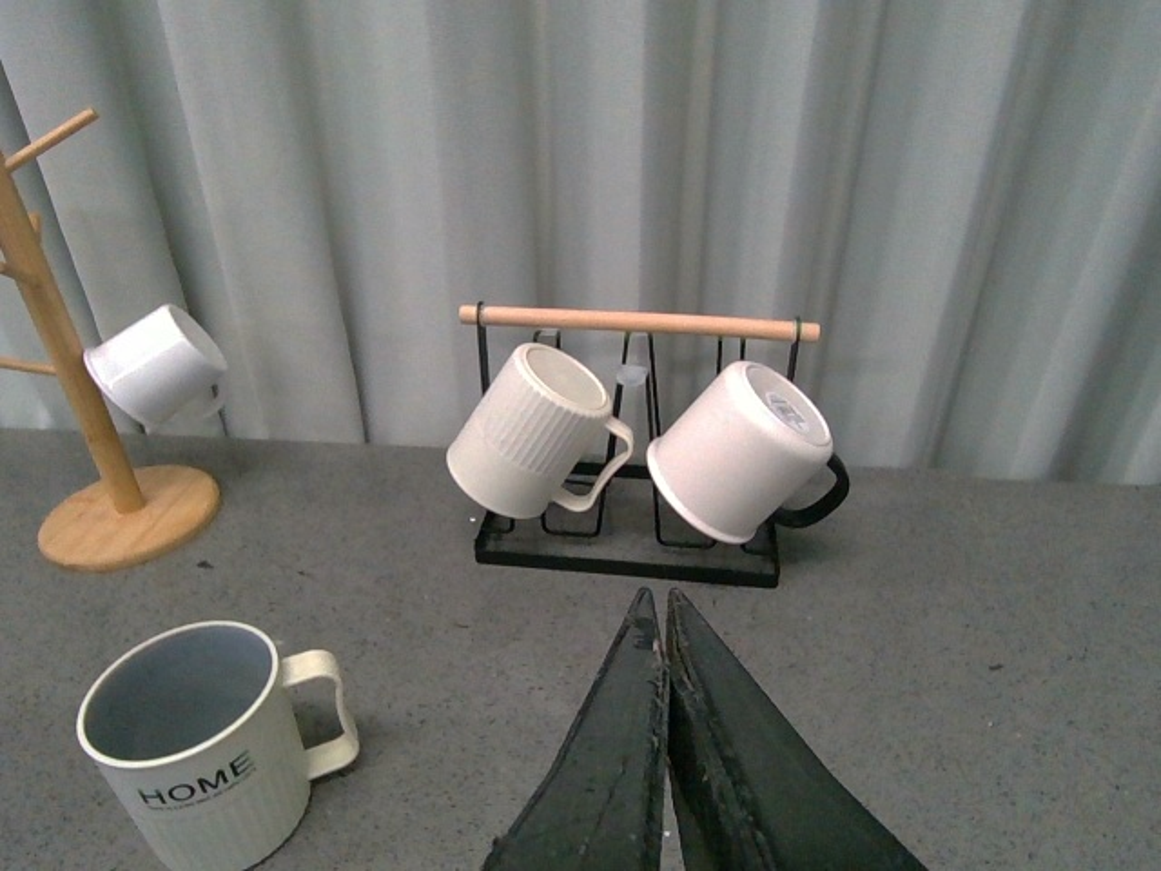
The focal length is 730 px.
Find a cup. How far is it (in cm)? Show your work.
Pixel: (187, 726)
Endpoints: (161, 635), (294, 827)
Size in pixels = √((294 - 161)² + (827 - 635)²) = 234 px
Physical size ≈ 11.6 cm
Distance from the camera = focal length · physical size / size in pixels = 730 · 11.6 / 234 = 36.2 cm
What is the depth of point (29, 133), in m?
0.549
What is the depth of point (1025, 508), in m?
0.608
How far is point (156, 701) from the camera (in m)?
0.351
